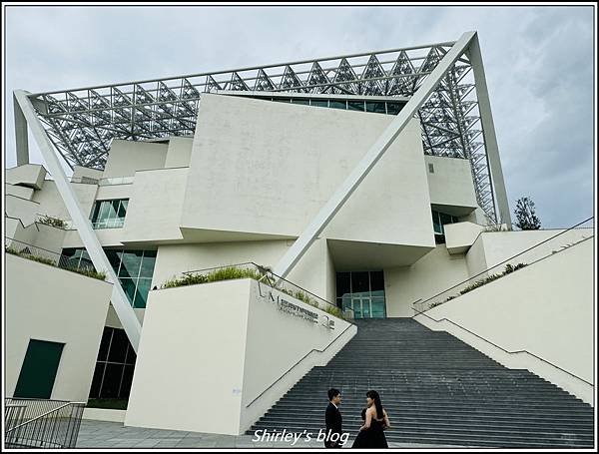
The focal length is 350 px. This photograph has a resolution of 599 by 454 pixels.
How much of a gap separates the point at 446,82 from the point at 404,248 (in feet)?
47.4

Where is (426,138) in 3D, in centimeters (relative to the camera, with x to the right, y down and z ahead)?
(1190, -831, 3281)

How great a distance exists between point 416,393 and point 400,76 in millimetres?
21814

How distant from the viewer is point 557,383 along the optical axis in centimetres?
985

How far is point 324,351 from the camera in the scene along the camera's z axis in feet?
44.7

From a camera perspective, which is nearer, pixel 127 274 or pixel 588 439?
pixel 588 439

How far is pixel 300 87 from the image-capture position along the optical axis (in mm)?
26547

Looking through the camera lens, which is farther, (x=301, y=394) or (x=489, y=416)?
(x=301, y=394)

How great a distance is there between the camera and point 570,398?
29.8ft

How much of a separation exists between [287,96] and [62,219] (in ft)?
58.7

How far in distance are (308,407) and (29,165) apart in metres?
27.8

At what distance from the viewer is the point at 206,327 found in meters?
10.4

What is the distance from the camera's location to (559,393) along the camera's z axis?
9.38 m

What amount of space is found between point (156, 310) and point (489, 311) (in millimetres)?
12170

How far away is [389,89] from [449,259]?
45.0ft

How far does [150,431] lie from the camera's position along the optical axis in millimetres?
9328

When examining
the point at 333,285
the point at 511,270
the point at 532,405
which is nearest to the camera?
the point at 532,405

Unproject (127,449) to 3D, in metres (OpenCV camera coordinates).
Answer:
(-3.39, 4.38, 6.91)

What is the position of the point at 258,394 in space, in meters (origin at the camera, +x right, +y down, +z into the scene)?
(-1.15, 4.65, 9.73)

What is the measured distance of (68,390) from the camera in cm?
1226

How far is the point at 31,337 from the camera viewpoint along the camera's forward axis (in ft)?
37.6

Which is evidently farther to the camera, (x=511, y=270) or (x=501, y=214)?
(x=501, y=214)

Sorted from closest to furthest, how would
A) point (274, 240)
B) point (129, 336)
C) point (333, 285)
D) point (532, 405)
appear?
point (532, 405), point (129, 336), point (274, 240), point (333, 285)
